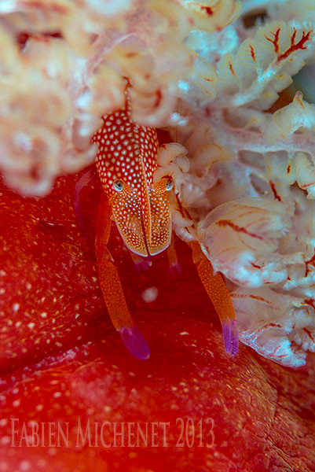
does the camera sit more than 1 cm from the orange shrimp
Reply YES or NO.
YES
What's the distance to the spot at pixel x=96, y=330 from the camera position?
2.6 cm
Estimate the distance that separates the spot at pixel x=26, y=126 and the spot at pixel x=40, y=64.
0.2 cm
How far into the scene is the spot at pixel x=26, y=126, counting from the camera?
2.0 cm
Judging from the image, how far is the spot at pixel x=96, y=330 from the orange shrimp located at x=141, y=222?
0.5 cm
